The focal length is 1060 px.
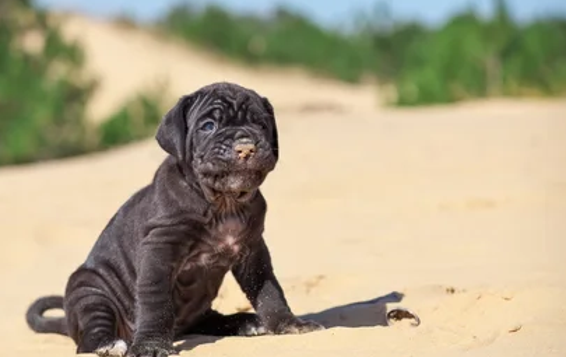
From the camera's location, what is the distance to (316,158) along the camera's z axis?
13696mm

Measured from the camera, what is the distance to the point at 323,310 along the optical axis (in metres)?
7.06

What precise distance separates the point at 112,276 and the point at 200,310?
0.56 metres

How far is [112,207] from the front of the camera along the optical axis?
498 inches

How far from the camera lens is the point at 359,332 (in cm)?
569

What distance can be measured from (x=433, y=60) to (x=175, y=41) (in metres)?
24.4

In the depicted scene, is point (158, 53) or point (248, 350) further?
point (158, 53)

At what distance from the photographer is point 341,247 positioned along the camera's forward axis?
9742 mm

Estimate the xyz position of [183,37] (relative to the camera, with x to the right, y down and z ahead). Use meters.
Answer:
(-4.66, -6.63, 49.66)

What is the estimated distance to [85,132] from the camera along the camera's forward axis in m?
22.9

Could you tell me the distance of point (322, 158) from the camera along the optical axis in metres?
13.7

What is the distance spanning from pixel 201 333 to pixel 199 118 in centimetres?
155

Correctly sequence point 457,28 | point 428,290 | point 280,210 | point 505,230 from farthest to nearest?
point 457,28 → point 280,210 → point 505,230 → point 428,290

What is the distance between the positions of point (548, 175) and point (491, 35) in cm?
1496

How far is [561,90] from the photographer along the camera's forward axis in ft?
87.5

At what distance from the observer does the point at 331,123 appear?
51.0 ft

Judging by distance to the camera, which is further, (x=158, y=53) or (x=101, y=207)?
(x=158, y=53)

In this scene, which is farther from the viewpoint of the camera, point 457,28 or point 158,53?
point 158,53

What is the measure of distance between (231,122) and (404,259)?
3676 mm

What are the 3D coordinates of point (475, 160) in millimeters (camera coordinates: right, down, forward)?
(2368, -223, 13115)

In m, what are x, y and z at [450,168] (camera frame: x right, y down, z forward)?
(2.02, -0.12, 12.84)

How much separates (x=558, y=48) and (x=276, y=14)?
111 feet

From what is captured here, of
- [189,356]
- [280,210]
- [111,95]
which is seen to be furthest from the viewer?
[111,95]
